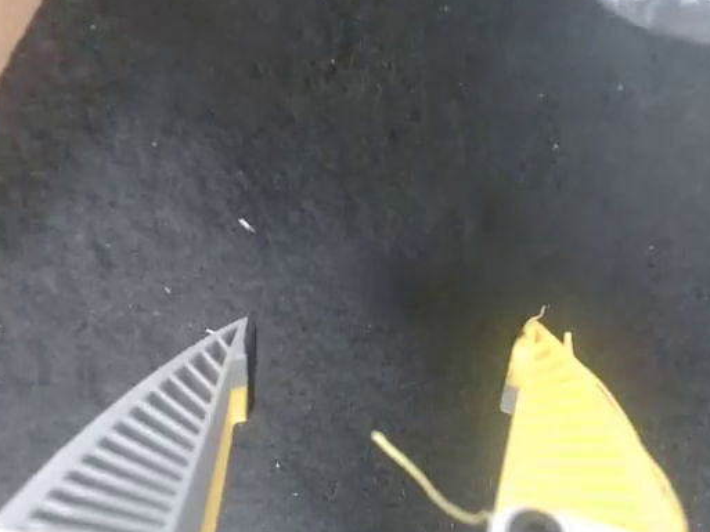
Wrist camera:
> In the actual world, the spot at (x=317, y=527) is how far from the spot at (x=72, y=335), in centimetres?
I'd say 8.4 cm.
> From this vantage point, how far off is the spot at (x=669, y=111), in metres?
Looks like 0.152 m.
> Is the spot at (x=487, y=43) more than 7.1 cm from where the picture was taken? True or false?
true
